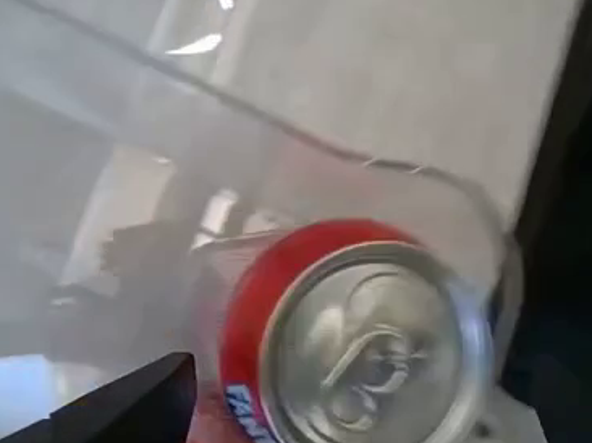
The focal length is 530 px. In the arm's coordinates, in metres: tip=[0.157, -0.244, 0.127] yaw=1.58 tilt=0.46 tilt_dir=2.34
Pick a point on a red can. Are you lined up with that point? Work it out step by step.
Red can: pixel (353, 356)
Going straight down, the gripper lands at: (347, 366)
Error right in the image ≈ 0.002 m
Error up in the image ≈ 0.002 m
Image right, in the arm's axes = (cos(yaw), sin(yaw)) = (cos(1.58), sin(1.58)) = (-0.009, 1.000)
Image up, in the arm's axes = (-sin(yaw), cos(yaw)) = (-1.000, -0.009)
Move = error right × image right + error up × image up = 0.002 × (-0.009, 1.000) + 0.002 × (-1.000, -0.009) = (-0.002, 0.002) m
Goal = tip + move = (0.157, -0.244) + (-0.002, 0.002) = (0.155, -0.242) m
Length of the move = √((-0.002)² + 0.002²) = 0.003 m
Lined up (within 0.02 m)? 0.003 < 0.02, so yes
